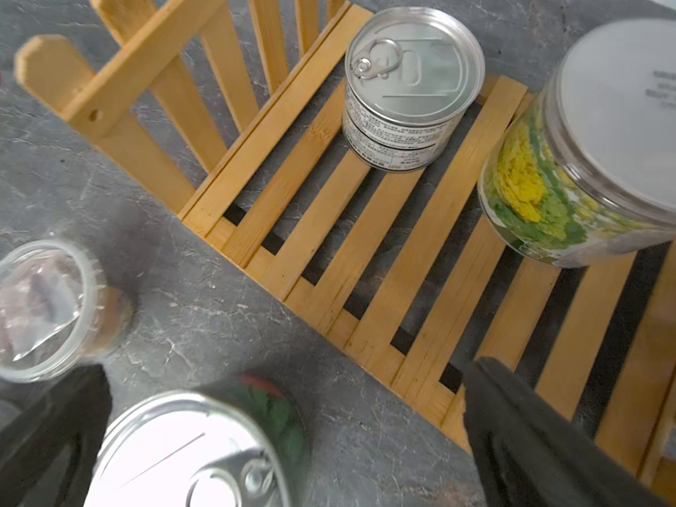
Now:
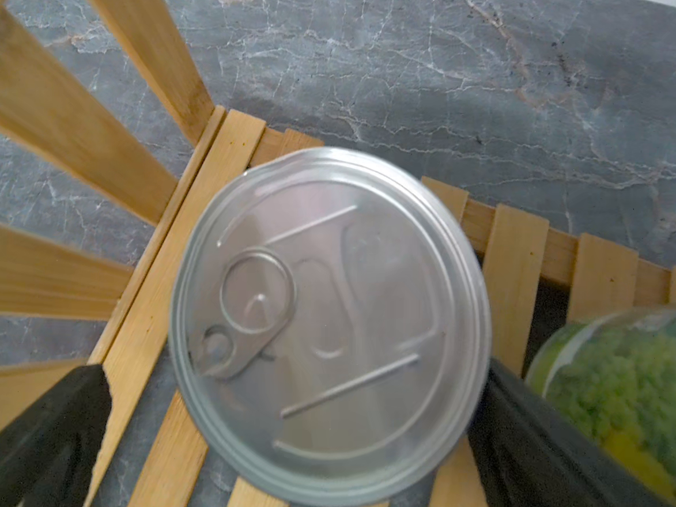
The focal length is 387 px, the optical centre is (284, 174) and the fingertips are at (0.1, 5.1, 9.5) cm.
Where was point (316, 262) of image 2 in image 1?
[412, 53]
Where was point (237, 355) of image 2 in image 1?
[371, 72]
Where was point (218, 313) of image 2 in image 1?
[367, 56]
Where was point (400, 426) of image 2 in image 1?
[433, 111]
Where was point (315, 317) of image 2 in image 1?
[407, 70]
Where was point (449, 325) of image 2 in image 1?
[463, 87]
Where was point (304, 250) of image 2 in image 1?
[409, 47]
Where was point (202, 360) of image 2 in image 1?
[355, 69]
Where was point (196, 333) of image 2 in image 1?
[356, 59]
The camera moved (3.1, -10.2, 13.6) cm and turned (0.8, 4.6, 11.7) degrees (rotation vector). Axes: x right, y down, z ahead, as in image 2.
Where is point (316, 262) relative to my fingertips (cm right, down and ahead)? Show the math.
In image 1: (412, 53)
Lens distortion: small, but non-square pixels can throw off triangulation
Estimated depth ≈ 9.8 cm
Right of the camera = (x - centre x) * depth / focal length = (316 - 284) * 9.8 / 387 = 0.8 cm
Down from the camera = (y - centre y) * depth / focal length = (262 - 174) * 9.8 / 387 = 2.2 cm
Offset = (right, down, depth) - fingertips = (0.8, 2.2, 9.8) - (0.1, 5.1, 9.5) = (0.7, -2.9, 0.3) cm
Between the fingers? no
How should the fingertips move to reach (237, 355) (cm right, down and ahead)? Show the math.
In image 1: (371, 72)
Lens distortion: small, but non-square pixels can throw off triangulation
Estimated depth ≈ 9.3 cm
Right of the camera ≈ -1.1 cm
Down from the camera ≈ 4.1 cm
Offset = (right, down, depth) - fingertips = (-1.1, 4.1, 9.3) - (0.1, 5.1, 9.5) = (-1.2, -1.0, -0.2) cm
Between the fingers? yes
